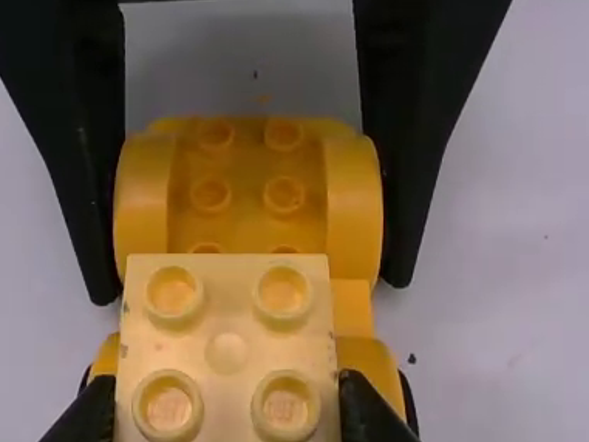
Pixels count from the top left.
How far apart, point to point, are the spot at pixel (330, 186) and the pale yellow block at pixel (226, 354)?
~4.7cm

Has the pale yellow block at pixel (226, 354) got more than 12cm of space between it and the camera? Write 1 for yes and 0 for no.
0

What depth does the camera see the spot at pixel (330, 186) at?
~12.5cm

